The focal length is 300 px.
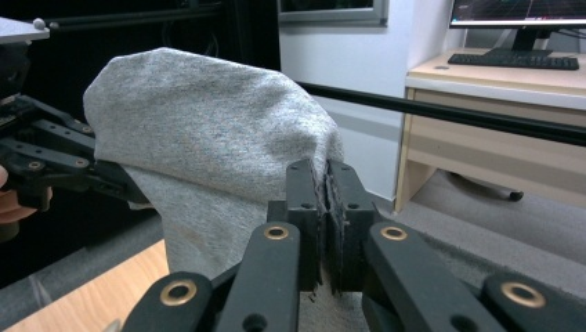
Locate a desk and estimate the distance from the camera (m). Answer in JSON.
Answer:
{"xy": [499, 155], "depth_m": 1.157}

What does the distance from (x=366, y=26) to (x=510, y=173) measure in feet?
2.703

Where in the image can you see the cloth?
[209,158]

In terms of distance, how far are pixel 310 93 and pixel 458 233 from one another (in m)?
0.959

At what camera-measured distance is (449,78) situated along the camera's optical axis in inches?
45.13

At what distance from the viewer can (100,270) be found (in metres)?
1.366

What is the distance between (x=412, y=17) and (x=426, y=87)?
27.4cm

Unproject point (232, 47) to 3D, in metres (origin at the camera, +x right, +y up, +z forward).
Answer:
(-0.284, 0.561, 1.428)

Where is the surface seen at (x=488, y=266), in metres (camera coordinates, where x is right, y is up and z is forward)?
(0.816, -0.419, 1.240)

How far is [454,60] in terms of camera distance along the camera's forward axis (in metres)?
1.305

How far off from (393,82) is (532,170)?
62.2 centimetres

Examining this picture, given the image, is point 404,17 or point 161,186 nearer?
point 161,186

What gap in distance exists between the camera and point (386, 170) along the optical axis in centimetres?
151.3

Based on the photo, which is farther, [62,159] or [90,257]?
[90,257]

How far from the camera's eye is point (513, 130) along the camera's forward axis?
0.797 m

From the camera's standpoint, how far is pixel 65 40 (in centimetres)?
107.5

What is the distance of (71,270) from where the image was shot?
137.6 centimetres

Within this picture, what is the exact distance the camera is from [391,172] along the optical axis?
1.498m

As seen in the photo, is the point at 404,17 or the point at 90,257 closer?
the point at 404,17
